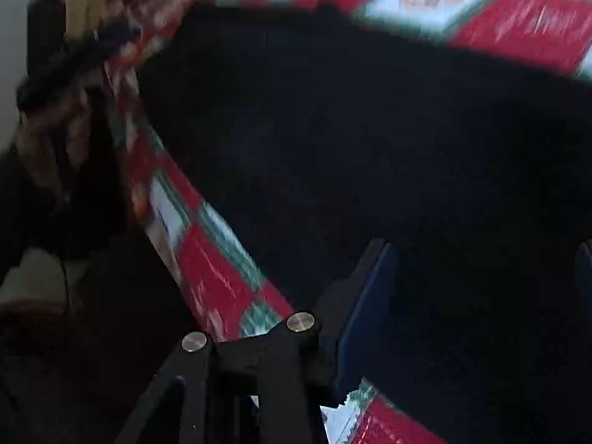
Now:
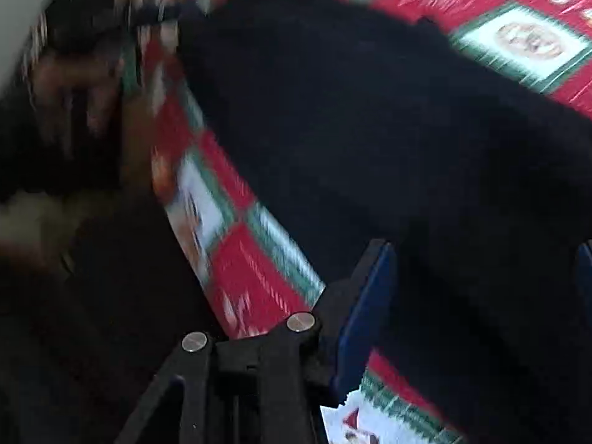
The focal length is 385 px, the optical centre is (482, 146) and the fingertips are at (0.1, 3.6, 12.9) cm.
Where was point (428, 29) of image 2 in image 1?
[328, 11]
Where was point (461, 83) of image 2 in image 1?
[366, 54]
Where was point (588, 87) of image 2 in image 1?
[489, 25]
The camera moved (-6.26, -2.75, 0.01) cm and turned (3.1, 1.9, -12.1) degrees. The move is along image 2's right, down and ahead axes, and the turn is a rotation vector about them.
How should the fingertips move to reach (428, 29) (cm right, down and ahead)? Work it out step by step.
In image 1: (328, 11)
Lens distortion: too large to triangulate
Estimated depth ≈ 25.4 cm
Right of the camera ≈ -3.7 cm
Down from the camera ≈ -8.1 cm
Offset = (right, down, depth) − fingertips = (-3.7, -8.1, 25.4) − (0.1, 3.6, 12.9) = (-3.8, -11.7, 12.5) cm
Would closing now pinch that exact spot? no
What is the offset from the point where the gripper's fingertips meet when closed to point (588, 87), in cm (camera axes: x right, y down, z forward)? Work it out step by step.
In image 1: (489, 25)
Lens distortion: small
Without the rotation = (489, 25) rotated by (-3.1, -1.9, 12.1) degrees = (499, 50)
Disparity in x = 499 − 588 = -89 px
Pixels from centre = 499 − 482 = 17 px
Depth = (focal length × move right − pixels from centre × move ahead) / disparity = (385 × (-6.26) − 17 × 0.01) / (-89) = (-2410.1 − 0.17) / (-89) = -2410.27 / (-89) = 27.1 cm
Right of the camera ≈ 7.7 cm
Down from the camera ≈ -4.3 cm
Offset = (right, down, depth) − fingertips = (7.7, -4.3, 27.1) − (0.1, 3.6, 12.9) = (7.6, -7.9, 14.2) cm
Would closing now pinch that exact spot? no
